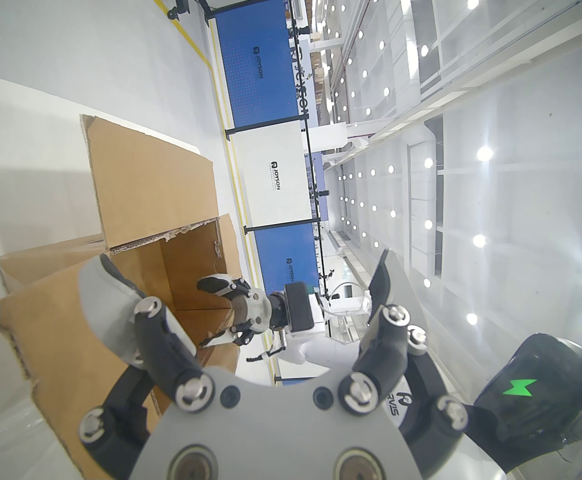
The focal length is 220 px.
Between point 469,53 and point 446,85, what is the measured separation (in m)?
0.553

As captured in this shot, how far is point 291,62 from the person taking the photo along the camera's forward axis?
8.832ft

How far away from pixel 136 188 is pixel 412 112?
5359 mm

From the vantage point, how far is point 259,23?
262.0 centimetres

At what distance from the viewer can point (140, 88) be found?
138.7 centimetres

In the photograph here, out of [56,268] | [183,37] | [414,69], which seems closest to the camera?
[56,268]

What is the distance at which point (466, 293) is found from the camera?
4081mm

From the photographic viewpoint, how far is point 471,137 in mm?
3623

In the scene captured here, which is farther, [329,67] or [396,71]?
[329,67]

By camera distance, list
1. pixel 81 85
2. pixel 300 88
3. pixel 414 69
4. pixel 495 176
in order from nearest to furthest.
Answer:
pixel 81 85, pixel 300 88, pixel 495 176, pixel 414 69

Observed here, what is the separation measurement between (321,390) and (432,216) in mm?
5801

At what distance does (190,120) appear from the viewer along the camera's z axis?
6.707 ft

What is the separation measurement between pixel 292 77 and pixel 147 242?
3291 mm

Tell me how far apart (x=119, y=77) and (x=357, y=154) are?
677.0 cm

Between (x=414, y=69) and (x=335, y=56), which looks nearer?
(x=414, y=69)

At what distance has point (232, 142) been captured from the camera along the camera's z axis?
3.032 meters

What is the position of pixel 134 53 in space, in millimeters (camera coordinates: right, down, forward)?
(-960, -1270, 1344)

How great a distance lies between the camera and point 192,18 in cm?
226.9

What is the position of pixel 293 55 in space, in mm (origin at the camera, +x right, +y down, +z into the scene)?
(201, -2428, 2696)

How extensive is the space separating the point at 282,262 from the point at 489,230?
3572 mm

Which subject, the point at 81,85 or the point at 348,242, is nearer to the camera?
the point at 81,85

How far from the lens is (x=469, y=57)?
3.073 m

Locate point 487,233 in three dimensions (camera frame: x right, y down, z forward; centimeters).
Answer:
(360.5, -17.3, 355.9)
